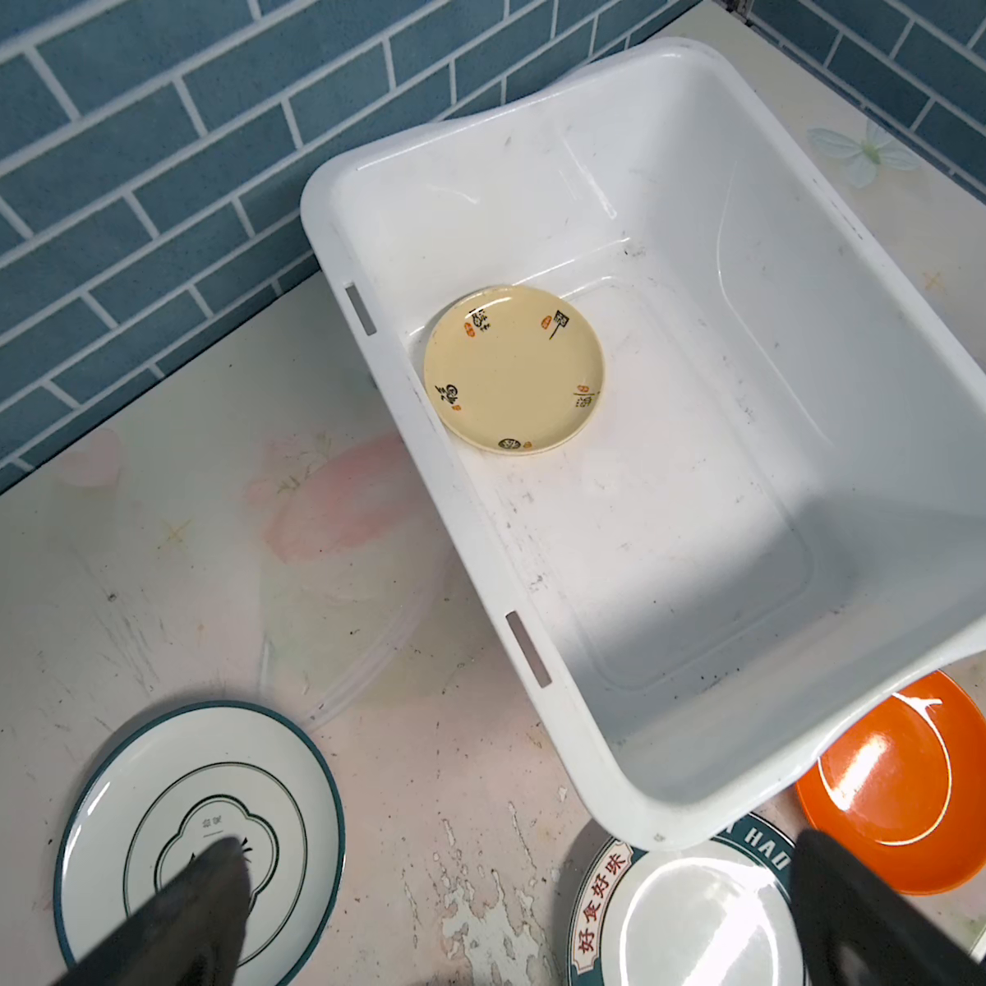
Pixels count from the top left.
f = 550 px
Which way should the white plastic bin seen at (803, 522) be pushed to move it toward the middle of the photo, right or left?

left

If the camera pans right, does the orange plate seen at (907, 789) leave the frame later or earlier than whatever is at the centre right now?

later

